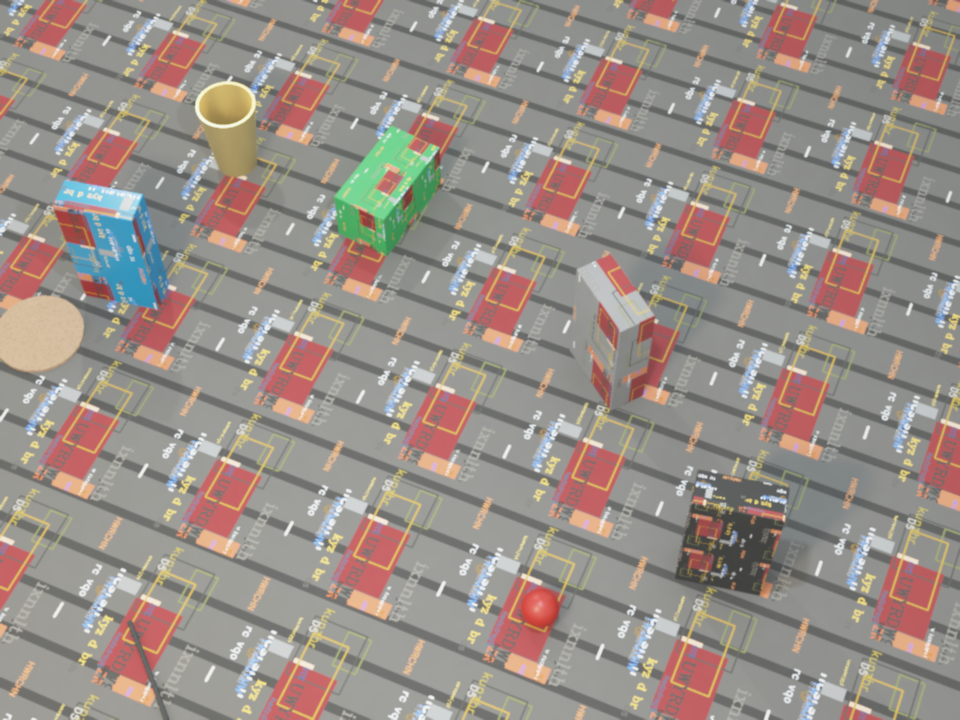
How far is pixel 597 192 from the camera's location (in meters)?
1.996

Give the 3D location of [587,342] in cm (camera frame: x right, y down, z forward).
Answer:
(11.8, -1.9, 180.5)

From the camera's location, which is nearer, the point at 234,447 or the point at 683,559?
the point at 683,559

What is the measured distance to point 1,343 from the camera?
188.0cm

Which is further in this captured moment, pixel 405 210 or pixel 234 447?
pixel 405 210

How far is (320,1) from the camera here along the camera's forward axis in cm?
216.7

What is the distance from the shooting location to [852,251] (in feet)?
6.390

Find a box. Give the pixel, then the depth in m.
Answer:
[731,532], 1.609 m

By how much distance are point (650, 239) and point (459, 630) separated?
0.547 meters

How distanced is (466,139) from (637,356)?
0.433m

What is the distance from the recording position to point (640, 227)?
1968 millimetres

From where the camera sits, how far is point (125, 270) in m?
1.850

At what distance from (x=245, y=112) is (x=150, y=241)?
0.238 meters

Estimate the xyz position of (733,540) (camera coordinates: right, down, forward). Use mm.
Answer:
(251, 179, 1622)

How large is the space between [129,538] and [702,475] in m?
0.617

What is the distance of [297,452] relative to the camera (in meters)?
1.807

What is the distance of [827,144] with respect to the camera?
6.674 feet

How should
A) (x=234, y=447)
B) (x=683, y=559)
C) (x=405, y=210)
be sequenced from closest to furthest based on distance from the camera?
(x=683, y=559), (x=234, y=447), (x=405, y=210)
